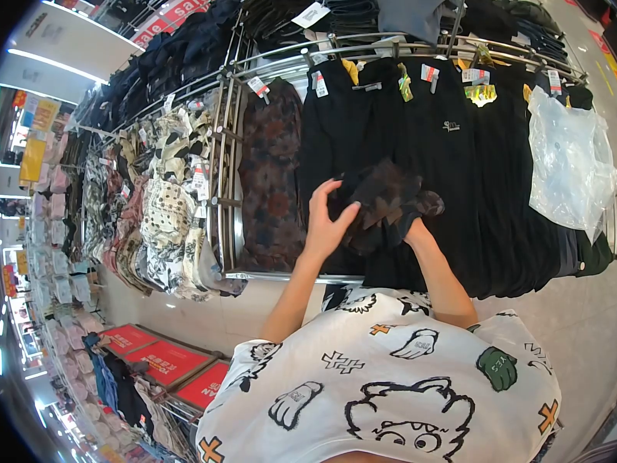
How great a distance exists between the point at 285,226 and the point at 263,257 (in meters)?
0.128

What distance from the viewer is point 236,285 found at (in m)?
0.788

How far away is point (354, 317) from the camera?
0.392 m

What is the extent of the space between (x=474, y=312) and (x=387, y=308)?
0.175 meters

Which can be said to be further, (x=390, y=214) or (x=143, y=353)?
(x=143, y=353)

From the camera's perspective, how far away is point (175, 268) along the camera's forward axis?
28.00 inches

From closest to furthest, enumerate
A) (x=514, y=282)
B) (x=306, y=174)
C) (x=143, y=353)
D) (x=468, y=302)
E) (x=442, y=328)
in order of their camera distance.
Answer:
(x=442, y=328) < (x=468, y=302) < (x=514, y=282) < (x=306, y=174) < (x=143, y=353)

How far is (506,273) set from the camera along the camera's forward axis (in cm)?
44.7

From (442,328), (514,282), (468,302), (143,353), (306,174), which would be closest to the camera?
(442,328)

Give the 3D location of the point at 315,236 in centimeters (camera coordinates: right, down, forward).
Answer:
(1.2, 0.8, 42.6)

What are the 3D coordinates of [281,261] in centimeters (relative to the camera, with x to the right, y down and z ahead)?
(-8.6, 9.6, 76.3)

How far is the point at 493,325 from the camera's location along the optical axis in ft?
0.908

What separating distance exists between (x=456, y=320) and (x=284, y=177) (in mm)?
637

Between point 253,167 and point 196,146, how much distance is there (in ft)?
0.749

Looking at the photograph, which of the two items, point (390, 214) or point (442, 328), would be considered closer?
point (442, 328)

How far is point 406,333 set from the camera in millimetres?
327

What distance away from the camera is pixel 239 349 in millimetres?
387

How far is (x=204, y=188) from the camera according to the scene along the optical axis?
72.4 cm

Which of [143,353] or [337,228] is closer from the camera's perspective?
[337,228]

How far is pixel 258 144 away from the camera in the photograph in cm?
78.0

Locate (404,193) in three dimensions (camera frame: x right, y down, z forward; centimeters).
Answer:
(17.3, -6.8, 39.9)

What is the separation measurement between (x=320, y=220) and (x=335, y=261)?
0.284 m

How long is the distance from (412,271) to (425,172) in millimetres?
279
